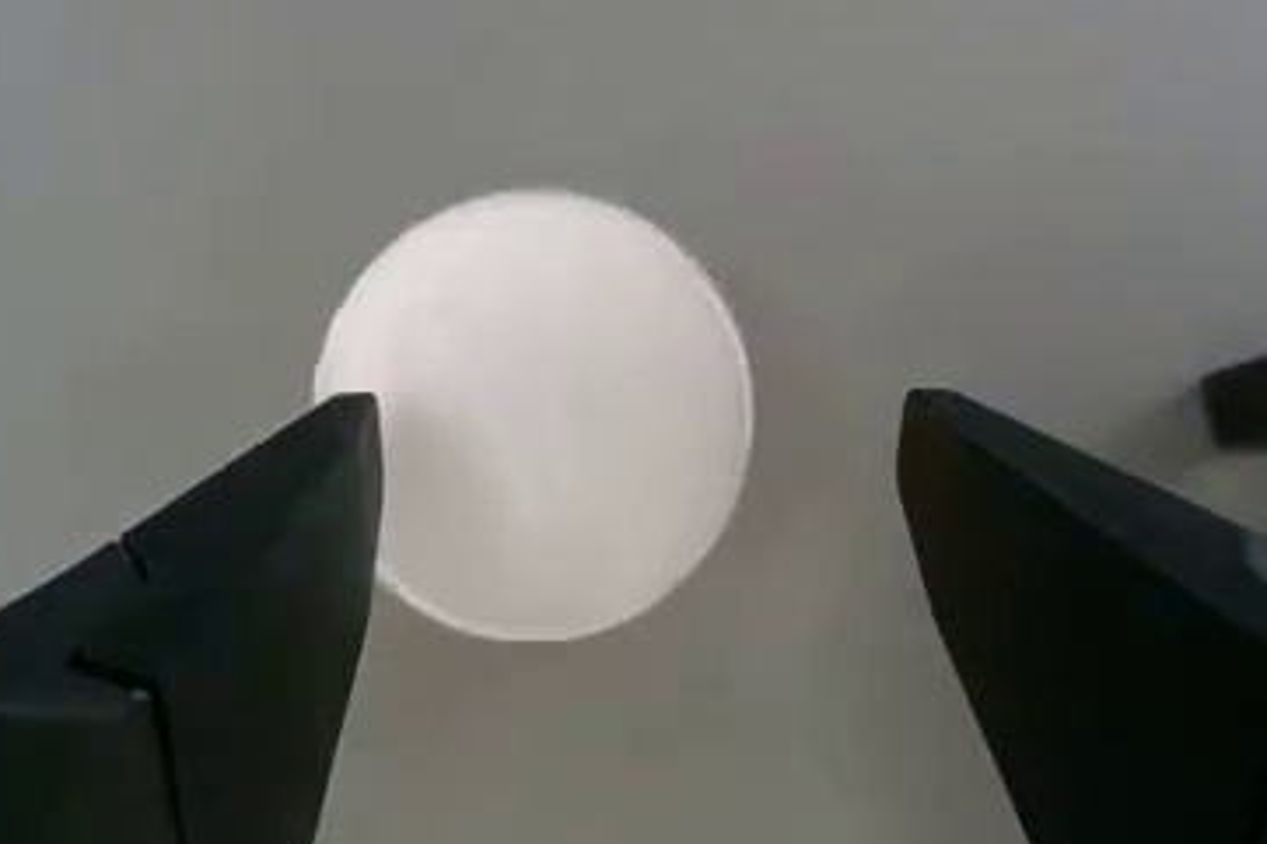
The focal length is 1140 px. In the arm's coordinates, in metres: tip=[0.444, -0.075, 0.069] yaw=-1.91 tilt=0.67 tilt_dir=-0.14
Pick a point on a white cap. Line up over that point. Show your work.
White cap: pixel (537, 407)
Spot straight below the gripper: (672, 456)
Gap right in the picture: about -0.012 m
Gap up in the picture: about 0.005 m
Picture right, in the arm's axes = (cos(yaw), sin(yaw)) = (cos(-1.91), sin(-1.91)) = (-0.333, -0.943)
Picture up, in the arm's axes = (-sin(yaw), cos(yaw)) = (0.943, -0.333)
Move = gap right * picture right + gap up * picture up = -0.012 * (-0.333, -0.943) + 0.005 * (0.943, -0.333) = (0.009, 0.010) m
Goal = tip + move = (0.444, -0.075) + (0.009, 0.010) = (0.453, -0.065) m
Distance to move = sqrt(0.009^2 + 0.010^2) = 0.013 m
Lined up already (within 0.02 m)? 0.013 < 0.02, so yes
